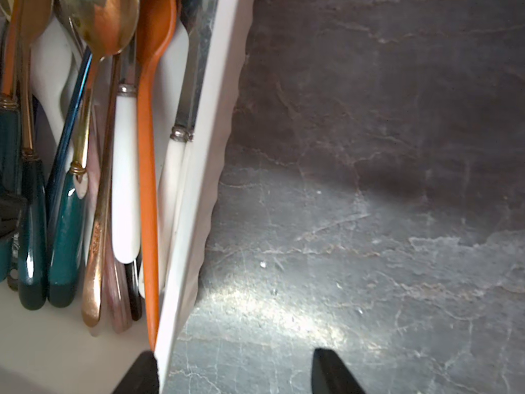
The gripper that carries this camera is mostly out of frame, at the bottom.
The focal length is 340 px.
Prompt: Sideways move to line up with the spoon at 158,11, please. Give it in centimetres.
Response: Left by 3.7 cm.

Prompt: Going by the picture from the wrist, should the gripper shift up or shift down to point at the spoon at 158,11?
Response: Up.

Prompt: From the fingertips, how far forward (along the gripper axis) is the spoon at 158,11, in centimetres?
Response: About 11.1 cm.

